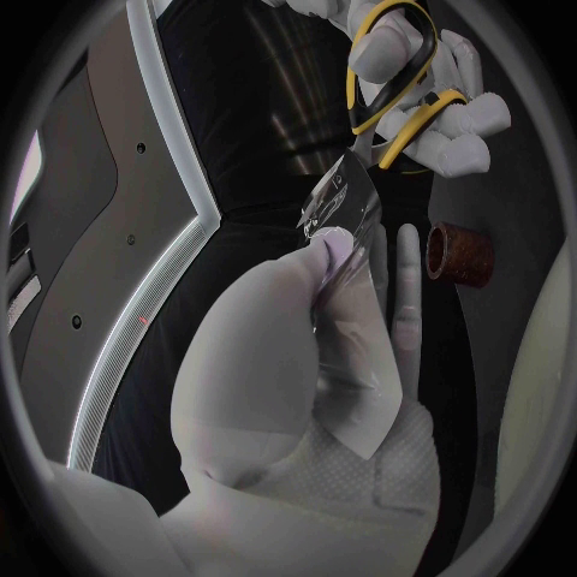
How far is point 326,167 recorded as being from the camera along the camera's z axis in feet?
2.77

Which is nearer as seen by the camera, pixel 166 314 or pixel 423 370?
pixel 423 370

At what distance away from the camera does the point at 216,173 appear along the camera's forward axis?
1019 millimetres

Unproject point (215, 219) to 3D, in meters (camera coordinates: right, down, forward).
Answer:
(-0.618, -0.456, 1.240)

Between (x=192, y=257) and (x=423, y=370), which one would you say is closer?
(x=423, y=370)

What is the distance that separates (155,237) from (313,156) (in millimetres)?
1126

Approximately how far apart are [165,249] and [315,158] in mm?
1142

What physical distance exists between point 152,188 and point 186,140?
355 millimetres

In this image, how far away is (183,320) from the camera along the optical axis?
0.84 m

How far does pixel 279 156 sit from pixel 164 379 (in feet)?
3.89

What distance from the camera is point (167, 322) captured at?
868 millimetres

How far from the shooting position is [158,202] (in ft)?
2.76

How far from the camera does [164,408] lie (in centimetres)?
55.1

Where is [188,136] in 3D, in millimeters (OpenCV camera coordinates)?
(-703, -836, 813)

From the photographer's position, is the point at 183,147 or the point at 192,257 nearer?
the point at 183,147

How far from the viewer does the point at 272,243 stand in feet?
3.26

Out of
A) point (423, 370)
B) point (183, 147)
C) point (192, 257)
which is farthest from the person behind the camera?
point (192, 257)

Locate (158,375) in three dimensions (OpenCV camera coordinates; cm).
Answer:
(-70.7, 37.9, 65.8)

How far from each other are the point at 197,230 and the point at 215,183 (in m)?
0.33

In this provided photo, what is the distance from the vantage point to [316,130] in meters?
0.71

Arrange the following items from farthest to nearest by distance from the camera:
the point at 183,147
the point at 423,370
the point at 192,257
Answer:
the point at 192,257
the point at 183,147
the point at 423,370

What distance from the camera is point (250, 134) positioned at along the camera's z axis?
2.603 ft

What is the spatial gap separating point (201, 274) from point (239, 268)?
1.089 feet
